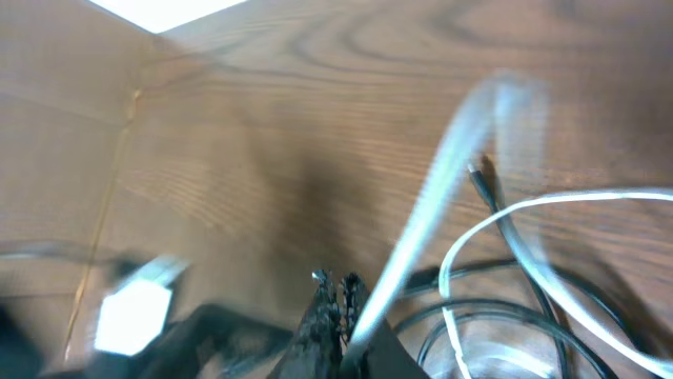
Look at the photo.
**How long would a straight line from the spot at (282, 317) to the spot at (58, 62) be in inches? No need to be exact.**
About 27 inches.

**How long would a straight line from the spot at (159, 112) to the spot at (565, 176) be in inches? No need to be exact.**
About 27 inches.

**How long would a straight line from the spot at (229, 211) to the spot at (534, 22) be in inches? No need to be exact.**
About 15 inches.

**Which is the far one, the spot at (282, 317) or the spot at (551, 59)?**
The spot at (282, 317).

